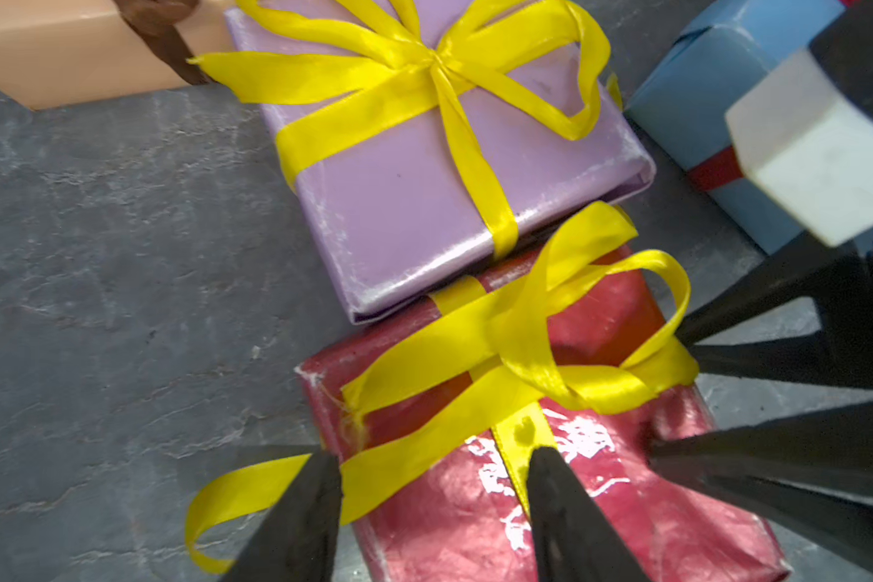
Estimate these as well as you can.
how far away is the bow seen at (525, 347) from the camera in this shot
I need it in cm. Just the number. -> 13.4
The gripper needs to line up with the bow seen at (525, 347); what side-to-side move does that take? I need it in cm. Just the number. Use signs: + is left. -> -3.2
